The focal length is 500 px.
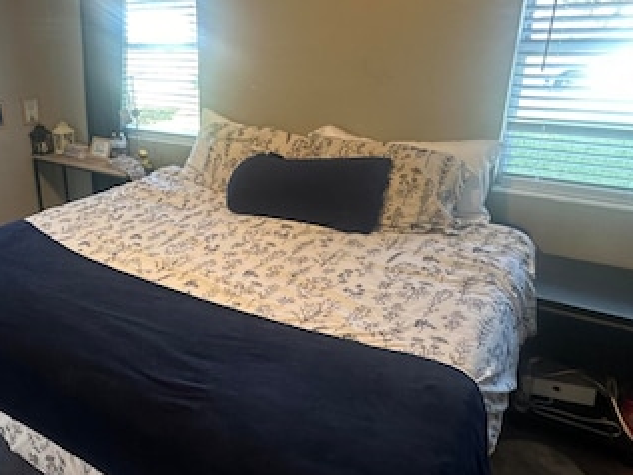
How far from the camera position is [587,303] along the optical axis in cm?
204

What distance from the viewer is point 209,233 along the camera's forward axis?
207 cm

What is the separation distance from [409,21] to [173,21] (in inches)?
55.3

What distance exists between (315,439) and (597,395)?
1.42 metres

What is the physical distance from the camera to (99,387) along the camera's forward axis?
3.82 ft

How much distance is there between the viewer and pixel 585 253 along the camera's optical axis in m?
2.40

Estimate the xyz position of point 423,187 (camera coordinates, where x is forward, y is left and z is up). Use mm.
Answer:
(2200, -399, 216)

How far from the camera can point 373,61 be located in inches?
97.8

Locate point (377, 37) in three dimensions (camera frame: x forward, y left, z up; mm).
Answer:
(2444, -258, 959)

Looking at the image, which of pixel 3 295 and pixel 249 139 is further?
pixel 249 139

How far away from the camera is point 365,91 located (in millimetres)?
2546

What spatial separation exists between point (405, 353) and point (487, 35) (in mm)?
1526

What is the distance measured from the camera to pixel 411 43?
2.39m

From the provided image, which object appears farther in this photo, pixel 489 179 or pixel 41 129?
pixel 41 129

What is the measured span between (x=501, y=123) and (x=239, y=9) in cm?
144

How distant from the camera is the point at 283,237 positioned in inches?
81.8

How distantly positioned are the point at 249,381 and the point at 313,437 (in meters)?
0.21

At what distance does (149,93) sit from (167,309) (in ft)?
6.95

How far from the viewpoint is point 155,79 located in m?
3.05

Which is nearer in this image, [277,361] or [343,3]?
[277,361]

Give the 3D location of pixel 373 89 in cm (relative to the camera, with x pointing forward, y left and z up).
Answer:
(253, -24, 73)

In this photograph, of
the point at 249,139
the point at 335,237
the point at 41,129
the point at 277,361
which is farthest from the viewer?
the point at 41,129

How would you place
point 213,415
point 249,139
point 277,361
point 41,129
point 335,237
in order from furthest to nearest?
point 41,129 > point 249,139 > point 335,237 > point 277,361 > point 213,415
